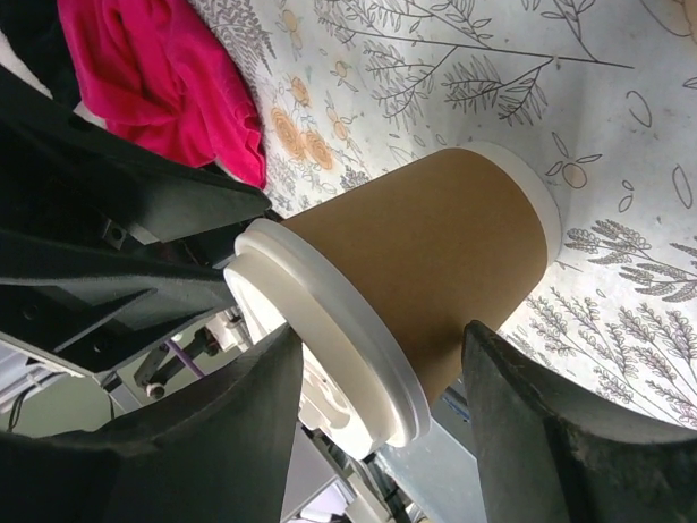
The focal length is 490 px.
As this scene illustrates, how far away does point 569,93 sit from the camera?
0.142 m

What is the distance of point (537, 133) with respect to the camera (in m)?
0.160

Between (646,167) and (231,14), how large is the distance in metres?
0.270

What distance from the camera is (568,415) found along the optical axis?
0.234 feet

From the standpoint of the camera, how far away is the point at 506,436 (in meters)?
0.091

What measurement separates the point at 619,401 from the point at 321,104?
21.3 centimetres

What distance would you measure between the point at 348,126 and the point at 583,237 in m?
0.145

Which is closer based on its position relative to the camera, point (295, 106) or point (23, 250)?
point (23, 250)

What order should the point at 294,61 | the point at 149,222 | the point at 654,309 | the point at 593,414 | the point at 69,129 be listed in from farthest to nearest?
the point at 294,61
the point at 149,222
the point at 69,129
the point at 654,309
the point at 593,414

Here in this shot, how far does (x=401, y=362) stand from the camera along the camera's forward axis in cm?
12.7

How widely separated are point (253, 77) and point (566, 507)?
1.095 feet

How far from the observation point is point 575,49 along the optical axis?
132 mm

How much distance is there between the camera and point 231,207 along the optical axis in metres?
0.218

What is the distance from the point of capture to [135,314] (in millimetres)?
203

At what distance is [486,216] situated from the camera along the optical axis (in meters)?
0.156

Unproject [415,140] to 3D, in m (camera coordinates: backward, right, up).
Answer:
(-0.221, 0.031, 0.055)

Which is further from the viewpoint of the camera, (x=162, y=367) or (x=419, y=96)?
(x=162, y=367)

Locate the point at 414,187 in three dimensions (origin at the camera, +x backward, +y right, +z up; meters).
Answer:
(-0.159, 0.022, 0.024)

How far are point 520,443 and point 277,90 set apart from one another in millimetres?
287

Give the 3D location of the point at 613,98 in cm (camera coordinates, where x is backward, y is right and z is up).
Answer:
(-13.0, 7.4, 4.5)

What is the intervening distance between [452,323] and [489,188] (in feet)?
0.164

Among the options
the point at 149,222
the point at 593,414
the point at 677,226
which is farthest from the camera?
the point at 149,222

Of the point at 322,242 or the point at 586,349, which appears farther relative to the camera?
the point at 586,349
